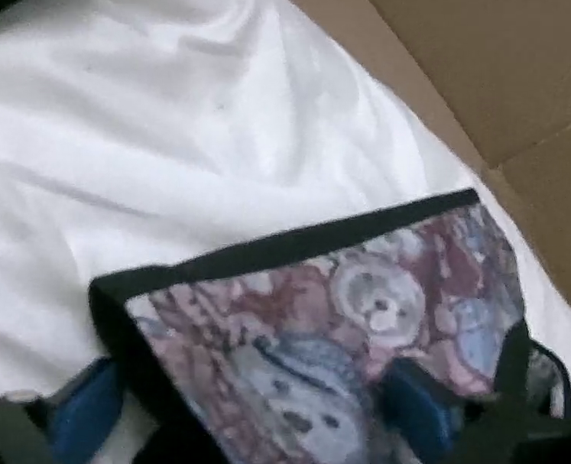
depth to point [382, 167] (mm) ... 323
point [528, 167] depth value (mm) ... 478
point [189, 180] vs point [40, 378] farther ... point [189, 180]
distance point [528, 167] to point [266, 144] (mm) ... 316
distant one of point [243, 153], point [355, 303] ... point [243, 153]
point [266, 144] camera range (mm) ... 262
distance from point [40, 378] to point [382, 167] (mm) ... 231
